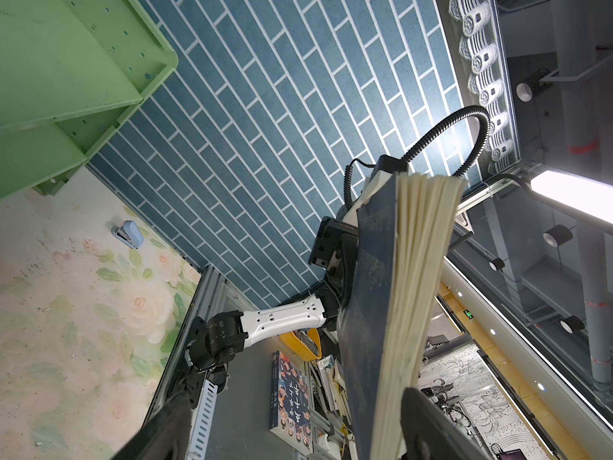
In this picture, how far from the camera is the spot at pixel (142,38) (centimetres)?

39.6

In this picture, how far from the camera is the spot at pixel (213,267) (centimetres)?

81.9

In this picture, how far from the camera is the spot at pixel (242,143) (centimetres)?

67.6

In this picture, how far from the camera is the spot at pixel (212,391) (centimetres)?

55.8

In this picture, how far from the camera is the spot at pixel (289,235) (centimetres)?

80.9

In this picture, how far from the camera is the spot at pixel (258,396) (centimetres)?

68.5

